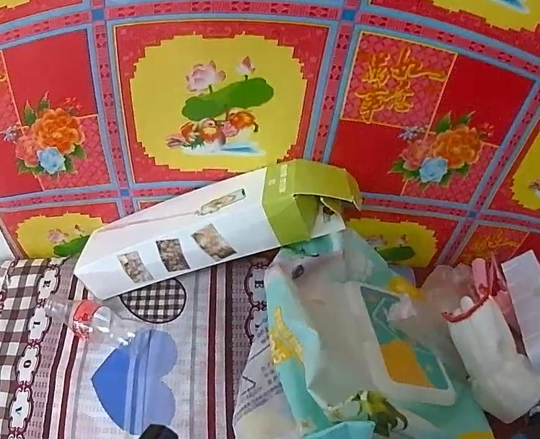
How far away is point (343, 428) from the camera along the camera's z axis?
0.146 metres

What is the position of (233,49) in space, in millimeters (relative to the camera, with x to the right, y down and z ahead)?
(-26, -107, 233)

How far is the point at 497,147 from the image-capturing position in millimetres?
276

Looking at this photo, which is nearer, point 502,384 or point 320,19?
point 502,384

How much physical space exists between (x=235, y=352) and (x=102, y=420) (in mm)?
119

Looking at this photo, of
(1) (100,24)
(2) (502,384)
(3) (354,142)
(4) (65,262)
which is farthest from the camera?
(4) (65,262)

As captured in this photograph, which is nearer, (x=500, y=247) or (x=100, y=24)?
(x=100, y=24)

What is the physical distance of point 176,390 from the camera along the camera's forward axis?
27.1cm

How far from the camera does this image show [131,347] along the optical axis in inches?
11.59

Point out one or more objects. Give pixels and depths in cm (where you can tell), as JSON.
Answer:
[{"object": "red band", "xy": [471, 310]}, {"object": "clear bottle", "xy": [99, 320]}, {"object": "teal wet-wipe pack", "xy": [378, 365], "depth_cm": 19.6}]

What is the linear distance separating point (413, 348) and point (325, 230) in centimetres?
10.0

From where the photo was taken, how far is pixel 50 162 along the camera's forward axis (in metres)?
0.282

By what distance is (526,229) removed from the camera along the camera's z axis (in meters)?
0.332

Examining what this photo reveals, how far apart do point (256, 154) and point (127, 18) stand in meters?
0.137

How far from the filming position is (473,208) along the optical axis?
321mm

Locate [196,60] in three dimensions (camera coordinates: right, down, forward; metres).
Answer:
(-0.049, -0.102, 0.238)

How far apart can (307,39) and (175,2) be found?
83 mm

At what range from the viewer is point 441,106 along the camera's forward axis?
0.256 m
